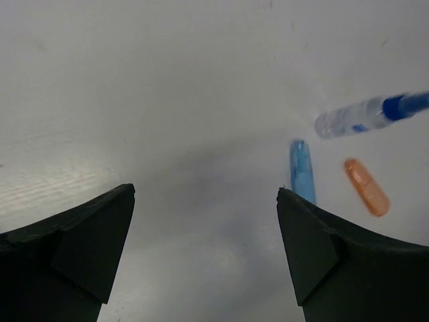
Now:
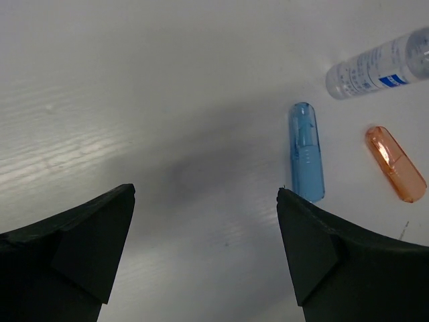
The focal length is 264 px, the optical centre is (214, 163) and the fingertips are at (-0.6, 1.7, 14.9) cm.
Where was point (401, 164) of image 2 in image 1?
[370, 187]
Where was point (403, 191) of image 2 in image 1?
[372, 207]
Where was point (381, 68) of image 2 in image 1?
[352, 119]
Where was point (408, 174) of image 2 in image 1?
[376, 194]
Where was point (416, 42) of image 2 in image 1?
[372, 105]
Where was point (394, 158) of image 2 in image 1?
[365, 182]
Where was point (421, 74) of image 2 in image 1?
[377, 125]
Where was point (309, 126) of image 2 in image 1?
[304, 157]
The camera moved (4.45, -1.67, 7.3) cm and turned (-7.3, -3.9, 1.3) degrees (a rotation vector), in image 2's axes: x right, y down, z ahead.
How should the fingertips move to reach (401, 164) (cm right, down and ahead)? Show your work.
In image 1: (370, 187)
Lens distortion: small
With the camera's turn undone = (370, 187) rotated by (7.3, 3.9, -1.3) degrees = (395, 150)
Shift in y = 150 - 164 = -14 px
Pixels from centre = 150 - 163 = -13 px
Depth = (focal length * move down - pixels from centre * move ahead) / shift = (264 * (-1.67) - (-13) * 7.3) / (-14) = (-440.88 - (-94.9)) / (-14) = -345.98 / (-14) = 24.7 cm
Right of the camera ~ 17.7 cm
Down from the camera ~ 0.1 cm
From the fingertips = (right, down, depth) - fingertips = (17.7, 0.1, 24.7) - (-0.6, 1.7, 14.9) = (18.3, -1.6, 9.8) cm
Would closing now pinch that exact spot? no
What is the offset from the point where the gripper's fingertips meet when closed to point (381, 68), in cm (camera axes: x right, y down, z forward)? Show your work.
In image 1: (352, 119)
Lens distortion: small
With the camera's turn undone = (352, 119) rotated by (7.3, 3.9, -1.3) degrees = (379, 77)
Shift in y = 77 - 68 = 9 px, too small to triangulate
Depth ~ 17.7 cm
Right of the camera = (x - centre x) * depth / focal length = (381 - 214) * 17.7 / 264 = 11.2 cm
Down from the camera = (y - centre y) * depth / focal length = (68 - 163) * 17.7 / 264 = -6.4 cm
From the fingertips = (right, down, depth) - fingertips = (11.2, -6.4, 17.7) - (-0.6, 1.7, 14.9) = (11.8, -8.1, 2.8) cm
Would closing now pinch that exact spot? no
